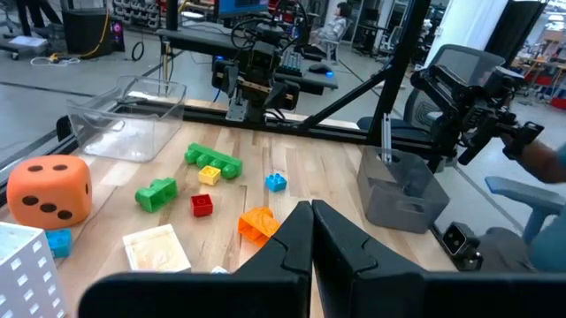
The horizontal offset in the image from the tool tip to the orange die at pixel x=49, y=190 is 32 cm to the left.
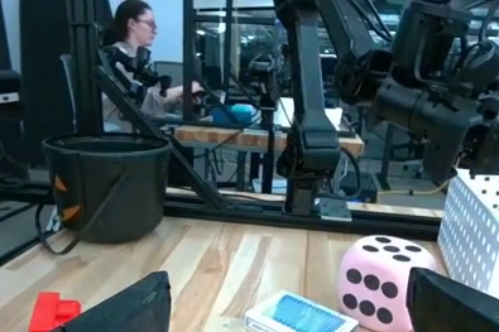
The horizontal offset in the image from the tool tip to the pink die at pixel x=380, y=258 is 11 cm to the right.
